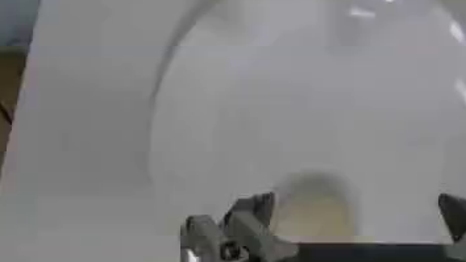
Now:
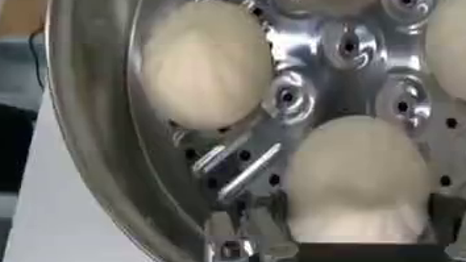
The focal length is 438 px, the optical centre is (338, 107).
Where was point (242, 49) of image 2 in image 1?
out of view
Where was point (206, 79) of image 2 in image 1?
out of view
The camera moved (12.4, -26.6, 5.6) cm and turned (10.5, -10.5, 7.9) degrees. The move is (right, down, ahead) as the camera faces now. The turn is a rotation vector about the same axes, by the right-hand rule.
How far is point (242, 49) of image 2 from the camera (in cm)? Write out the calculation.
Same point in image 1: out of view, so can't triangulate
Depth ≈ 24.3 cm
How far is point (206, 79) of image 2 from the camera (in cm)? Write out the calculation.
Same point in image 1: out of view, so can't triangulate
Depth ≈ 23.5 cm
